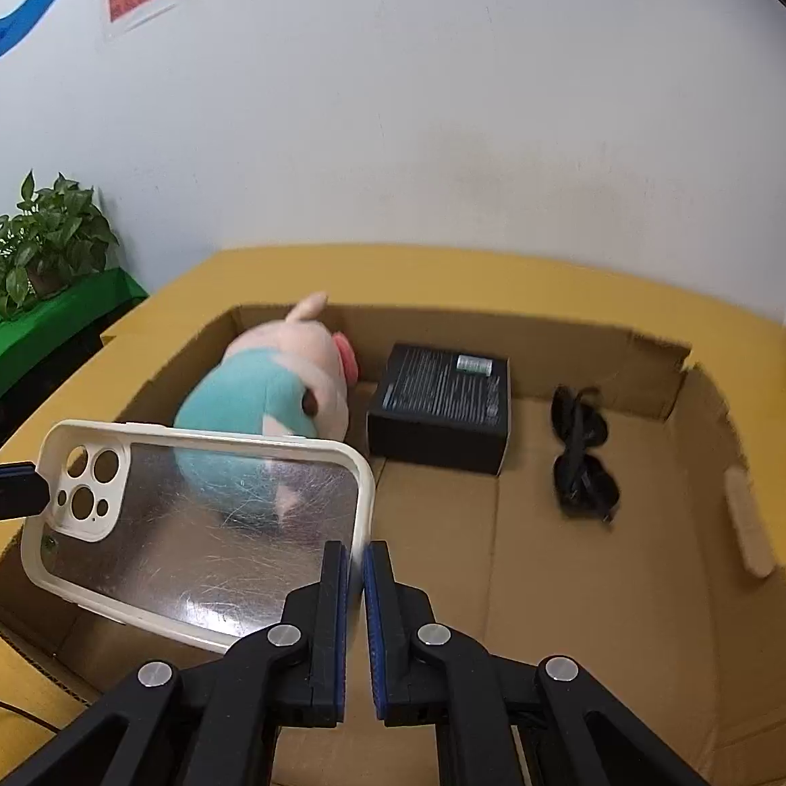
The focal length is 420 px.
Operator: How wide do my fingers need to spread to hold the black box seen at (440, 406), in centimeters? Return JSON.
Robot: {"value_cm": 10.0}
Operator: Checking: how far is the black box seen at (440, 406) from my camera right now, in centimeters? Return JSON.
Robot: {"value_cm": 29.0}
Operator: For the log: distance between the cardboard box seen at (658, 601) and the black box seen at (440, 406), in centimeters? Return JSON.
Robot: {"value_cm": 20.8}
